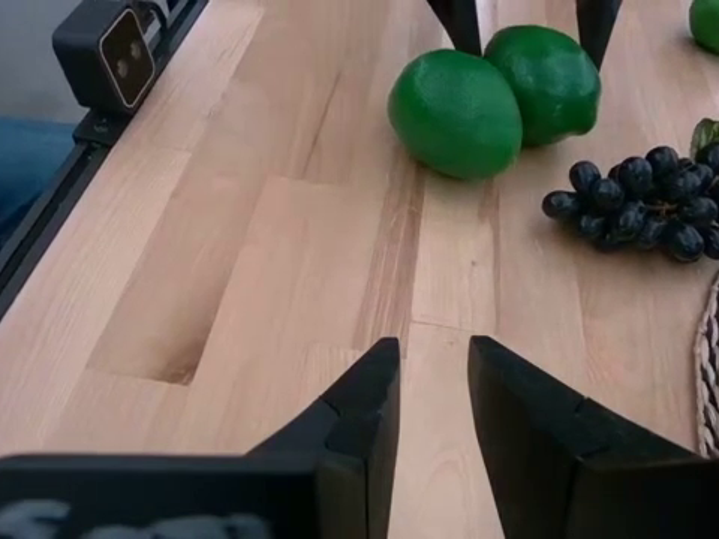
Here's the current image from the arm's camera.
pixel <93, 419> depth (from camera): 8.0 inches
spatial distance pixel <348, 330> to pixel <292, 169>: 4.3 inches
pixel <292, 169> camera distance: 11.4 inches
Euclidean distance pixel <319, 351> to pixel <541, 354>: 4.4 inches
